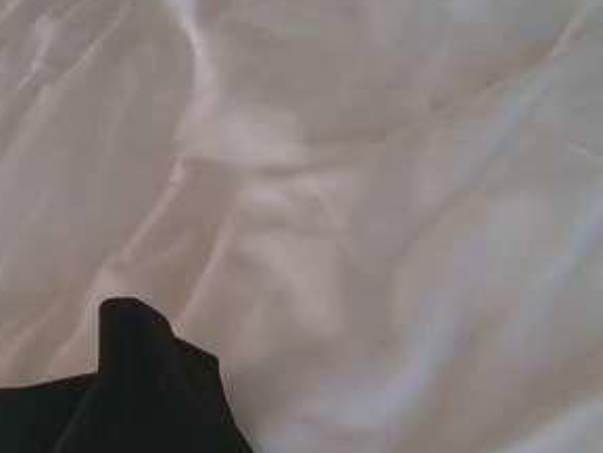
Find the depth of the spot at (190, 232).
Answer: Around 16.8 inches.
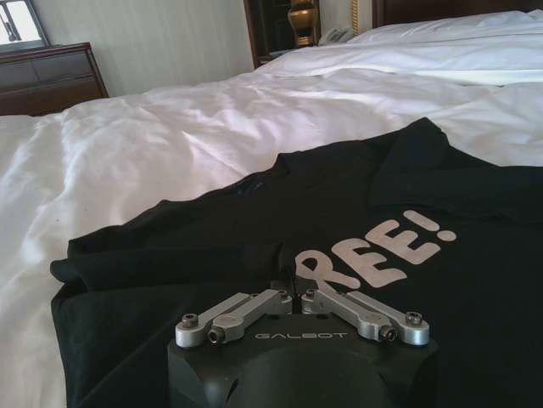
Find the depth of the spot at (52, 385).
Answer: Around 7.8 inches.
